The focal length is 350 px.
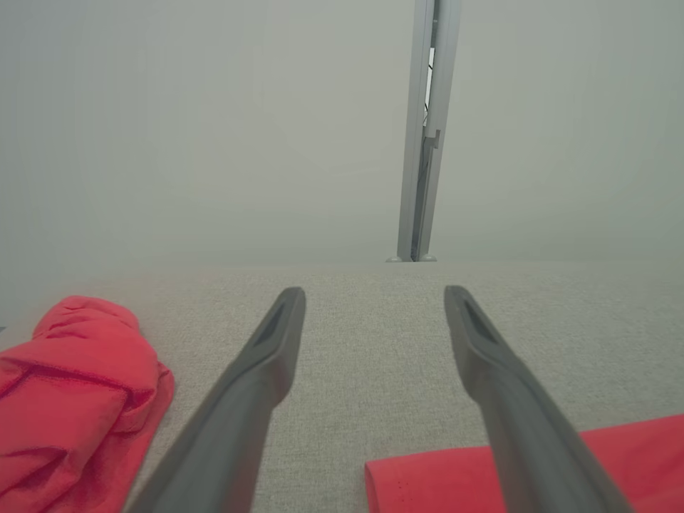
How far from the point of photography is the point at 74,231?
72.6 cm

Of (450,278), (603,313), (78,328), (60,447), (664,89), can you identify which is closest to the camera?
(60,447)

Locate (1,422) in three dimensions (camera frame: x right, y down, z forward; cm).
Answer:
(-17.8, 8.7, 19.4)

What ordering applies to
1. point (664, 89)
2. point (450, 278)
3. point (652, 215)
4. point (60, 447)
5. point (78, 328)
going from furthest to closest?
1. point (652, 215)
2. point (664, 89)
3. point (450, 278)
4. point (78, 328)
5. point (60, 447)

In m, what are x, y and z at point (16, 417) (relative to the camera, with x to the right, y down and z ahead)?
(-0.170, 0.085, 0.194)

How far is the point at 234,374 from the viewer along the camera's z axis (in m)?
0.075

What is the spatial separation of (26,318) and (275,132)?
1.421 ft

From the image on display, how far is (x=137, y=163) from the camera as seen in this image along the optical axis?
662 mm

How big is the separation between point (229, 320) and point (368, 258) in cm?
43.5

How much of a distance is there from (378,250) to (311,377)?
0.490 m

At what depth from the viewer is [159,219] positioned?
2.340ft

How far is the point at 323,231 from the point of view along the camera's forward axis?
71.9cm

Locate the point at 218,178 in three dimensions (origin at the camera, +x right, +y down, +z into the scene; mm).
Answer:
(-228, -145, 674)

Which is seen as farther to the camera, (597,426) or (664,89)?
(664,89)

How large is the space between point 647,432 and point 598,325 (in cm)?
13.3

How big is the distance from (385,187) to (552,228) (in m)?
0.386

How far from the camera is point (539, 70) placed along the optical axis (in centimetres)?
58.8

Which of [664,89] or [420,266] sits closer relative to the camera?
[420,266]

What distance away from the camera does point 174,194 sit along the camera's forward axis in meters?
0.689

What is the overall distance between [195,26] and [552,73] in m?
0.612

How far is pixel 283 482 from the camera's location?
20.7 cm

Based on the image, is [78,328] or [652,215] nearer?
[78,328]

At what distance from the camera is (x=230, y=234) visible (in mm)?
725
